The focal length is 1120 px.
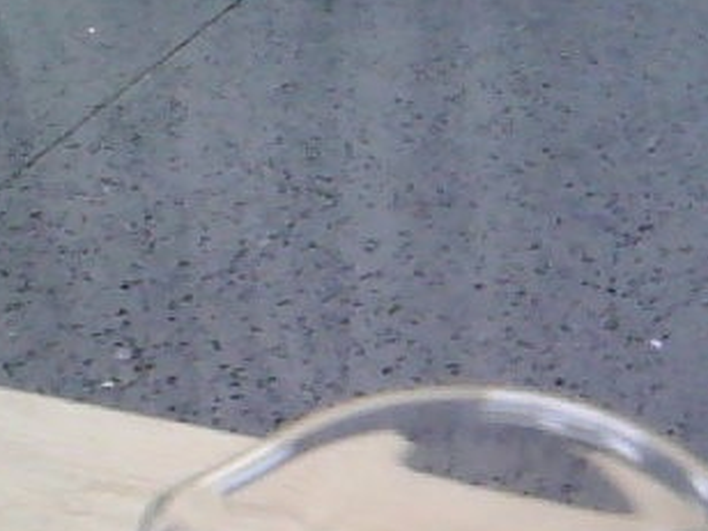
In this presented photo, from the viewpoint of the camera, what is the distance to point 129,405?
0.225 meters

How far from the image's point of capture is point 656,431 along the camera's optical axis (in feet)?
0.671

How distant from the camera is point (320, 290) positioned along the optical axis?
25.4cm

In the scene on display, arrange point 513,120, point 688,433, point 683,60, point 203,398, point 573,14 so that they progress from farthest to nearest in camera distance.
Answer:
point 573,14, point 683,60, point 513,120, point 203,398, point 688,433

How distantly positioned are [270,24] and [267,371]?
19.3 cm

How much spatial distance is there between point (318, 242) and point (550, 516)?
5.63 inches

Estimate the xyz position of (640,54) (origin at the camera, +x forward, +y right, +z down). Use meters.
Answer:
(0.354, 0.090, -0.067)

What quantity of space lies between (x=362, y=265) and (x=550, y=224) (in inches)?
1.89

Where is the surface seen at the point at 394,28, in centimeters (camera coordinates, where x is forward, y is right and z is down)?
(38.3, 1.4, -7.9)

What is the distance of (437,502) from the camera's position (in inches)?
4.47

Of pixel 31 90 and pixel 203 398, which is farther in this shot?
pixel 31 90

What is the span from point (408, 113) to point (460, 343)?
0.113 metres

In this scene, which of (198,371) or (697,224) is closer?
(198,371)

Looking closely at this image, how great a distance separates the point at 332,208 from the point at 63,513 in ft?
0.422

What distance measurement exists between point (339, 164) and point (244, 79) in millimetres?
66

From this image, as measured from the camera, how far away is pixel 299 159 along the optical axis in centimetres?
30.9

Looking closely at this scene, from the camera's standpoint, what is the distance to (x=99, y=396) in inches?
8.97

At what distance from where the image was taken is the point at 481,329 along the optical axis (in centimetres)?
23.6

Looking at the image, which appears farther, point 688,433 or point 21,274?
point 21,274

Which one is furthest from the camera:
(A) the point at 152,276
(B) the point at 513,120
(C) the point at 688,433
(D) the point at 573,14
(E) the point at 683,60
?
(D) the point at 573,14

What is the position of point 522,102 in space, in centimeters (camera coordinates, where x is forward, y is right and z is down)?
(33.0, 5.0, -4.8)

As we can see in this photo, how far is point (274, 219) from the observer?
0.926ft

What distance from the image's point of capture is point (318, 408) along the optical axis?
21.9cm
